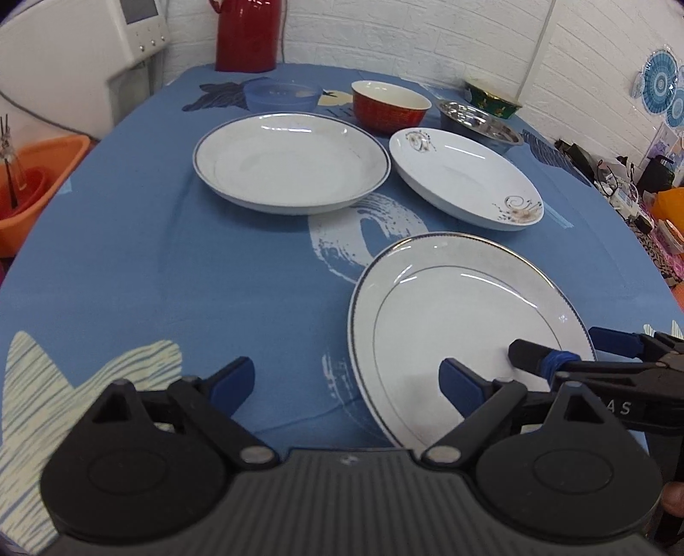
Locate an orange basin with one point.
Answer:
[66,151]

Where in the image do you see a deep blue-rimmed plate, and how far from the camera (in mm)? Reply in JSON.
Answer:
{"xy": [290, 162], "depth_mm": 287}

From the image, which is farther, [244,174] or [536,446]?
[244,174]

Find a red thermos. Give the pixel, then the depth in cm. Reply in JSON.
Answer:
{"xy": [246, 34], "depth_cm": 46.4}

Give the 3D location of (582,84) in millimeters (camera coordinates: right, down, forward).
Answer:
(746, -653, 677)

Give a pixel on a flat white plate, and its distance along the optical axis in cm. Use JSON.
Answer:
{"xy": [465, 307], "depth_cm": 20.8}

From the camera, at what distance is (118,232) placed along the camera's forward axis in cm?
20.2

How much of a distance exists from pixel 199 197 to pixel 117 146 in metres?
0.186

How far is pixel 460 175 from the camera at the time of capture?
34.4 cm

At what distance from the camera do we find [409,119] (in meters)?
0.351

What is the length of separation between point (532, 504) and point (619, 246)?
0.509m

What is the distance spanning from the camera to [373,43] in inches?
23.97

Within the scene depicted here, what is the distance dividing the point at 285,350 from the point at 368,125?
31.3 centimetres

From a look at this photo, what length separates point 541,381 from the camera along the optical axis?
182 millimetres

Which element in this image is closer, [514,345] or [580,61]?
[514,345]

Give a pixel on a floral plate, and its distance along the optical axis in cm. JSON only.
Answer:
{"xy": [465, 179], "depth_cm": 34.0}

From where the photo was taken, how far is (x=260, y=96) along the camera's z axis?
1.146 feet

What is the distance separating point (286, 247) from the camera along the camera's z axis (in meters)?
0.224

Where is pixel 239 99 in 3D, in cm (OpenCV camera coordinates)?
(-17.4, -28.2, 40.5)

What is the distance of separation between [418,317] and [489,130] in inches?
15.44

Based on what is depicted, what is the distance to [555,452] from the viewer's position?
0.053 metres

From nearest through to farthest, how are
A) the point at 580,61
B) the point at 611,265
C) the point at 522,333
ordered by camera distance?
the point at 522,333 < the point at 611,265 < the point at 580,61

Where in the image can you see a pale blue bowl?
(281, 96)
